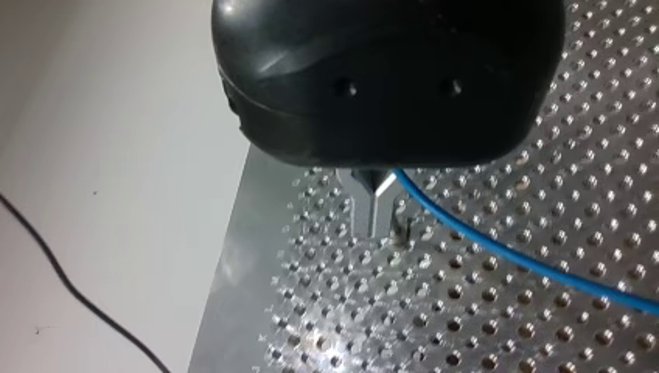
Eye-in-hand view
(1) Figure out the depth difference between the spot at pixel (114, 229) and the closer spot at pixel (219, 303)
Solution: roughly 102.0 cm
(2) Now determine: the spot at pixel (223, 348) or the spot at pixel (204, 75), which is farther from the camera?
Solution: the spot at pixel (204, 75)
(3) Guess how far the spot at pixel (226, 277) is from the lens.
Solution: roughly 34.5 cm
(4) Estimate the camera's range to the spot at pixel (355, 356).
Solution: roughly 29.4 cm
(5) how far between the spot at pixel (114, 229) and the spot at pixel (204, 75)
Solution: roughly 56.7 cm
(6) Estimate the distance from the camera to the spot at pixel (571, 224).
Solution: roughly 29.6 cm
